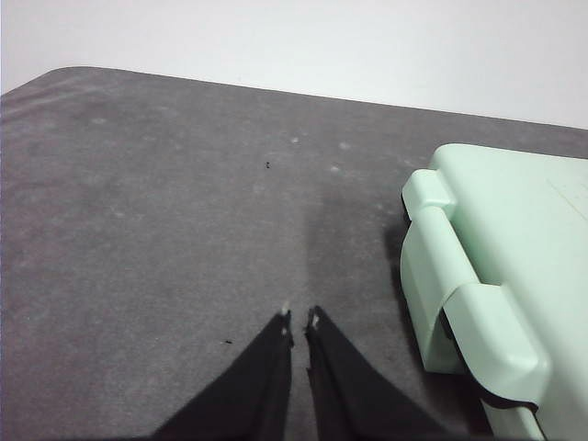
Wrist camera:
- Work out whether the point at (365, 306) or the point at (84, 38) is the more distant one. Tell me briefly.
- The point at (84, 38), it's more distant.
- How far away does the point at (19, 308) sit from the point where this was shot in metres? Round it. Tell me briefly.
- Around 0.26 metres.
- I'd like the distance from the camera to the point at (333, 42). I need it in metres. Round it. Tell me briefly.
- About 0.65 metres.
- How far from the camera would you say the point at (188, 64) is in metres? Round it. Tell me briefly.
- Its depth is about 0.67 metres.
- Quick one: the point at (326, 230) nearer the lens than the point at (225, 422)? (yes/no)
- no
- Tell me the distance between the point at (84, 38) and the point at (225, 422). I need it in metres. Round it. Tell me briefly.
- Around 0.74 metres, point to point.
